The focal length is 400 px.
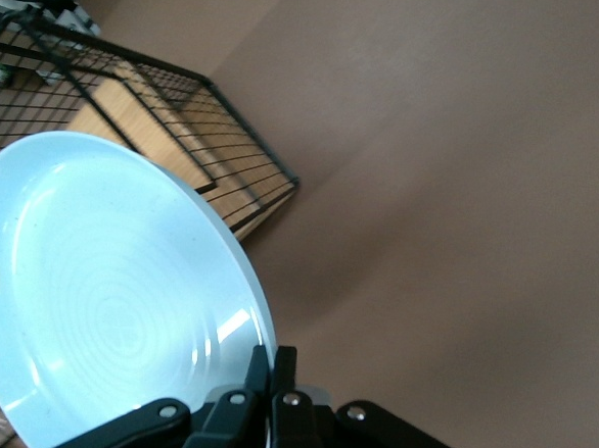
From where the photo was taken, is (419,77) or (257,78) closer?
(419,77)

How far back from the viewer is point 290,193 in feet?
1.446

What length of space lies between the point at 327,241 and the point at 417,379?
8.02 inches

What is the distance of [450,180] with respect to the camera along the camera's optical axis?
42.0cm

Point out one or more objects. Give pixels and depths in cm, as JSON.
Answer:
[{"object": "plate", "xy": [106, 297], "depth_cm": 18.8}]

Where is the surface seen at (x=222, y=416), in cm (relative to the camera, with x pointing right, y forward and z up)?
(-2.1, 10.9, -5.4)

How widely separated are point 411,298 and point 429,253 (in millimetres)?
58

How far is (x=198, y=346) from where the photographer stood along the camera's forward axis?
0.179 meters

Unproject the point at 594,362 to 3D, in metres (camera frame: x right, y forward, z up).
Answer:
(0.330, 0.435, -0.156)

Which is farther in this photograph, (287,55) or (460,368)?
(460,368)

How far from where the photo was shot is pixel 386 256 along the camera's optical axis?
0.452m

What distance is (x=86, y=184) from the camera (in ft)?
0.561

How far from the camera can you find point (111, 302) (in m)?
0.188

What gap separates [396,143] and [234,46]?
20.5 centimetres

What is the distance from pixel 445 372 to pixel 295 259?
0.739 feet

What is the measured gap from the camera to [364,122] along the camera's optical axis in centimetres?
42.4

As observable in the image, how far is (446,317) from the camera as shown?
454 millimetres
